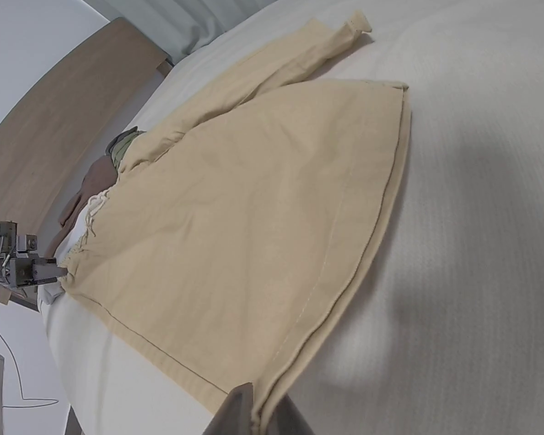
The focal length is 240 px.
Q: Say which is more distant from the camera: the spot at pixel (451, 147) or the spot at pixel (180, 322).
A: the spot at pixel (180, 322)
Q: In this picture, how far from the camera is the spot at pixel (288, 301)? Report lengths in centimetres.
A: 11.5 cm
Q: how far is the spot at pixel (315, 221) from the spot at pixel (282, 117) in real life
Report lengths in centimetres.
A: 9.6 cm
Q: What is the distance between the camera and the spot at pixel (282, 117)? Report lengths in centimetres.
A: 18.2 cm
